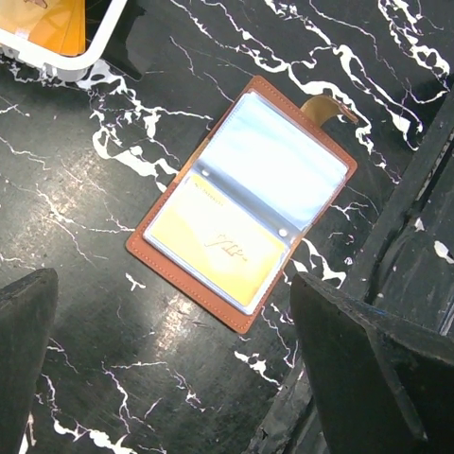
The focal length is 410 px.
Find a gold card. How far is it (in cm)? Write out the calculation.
Location: (203, 231)
Endpoints: (166, 202), (271, 281)
Size in the image = √((271 - 166)² + (281 - 202)²) = 131 px
Physical size ≈ 9.3 cm
Depth = focal length · physical size / size in the image = 410 · 9.3 / 131 = 29.1 cm
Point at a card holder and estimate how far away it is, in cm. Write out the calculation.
Location: (259, 182)
Endpoints: (183, 291), (311, 121)
Size in the image = √((311 - 183)² + (291 - 121)²) = 213 px
Physical size ≈ 15.5 cm
Depth = focal length · physical size / size in the image = 410 · 15.5 / 213 = 29.8 cm
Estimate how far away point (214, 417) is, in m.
0.279
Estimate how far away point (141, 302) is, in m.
0.278
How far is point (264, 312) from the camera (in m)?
0.298
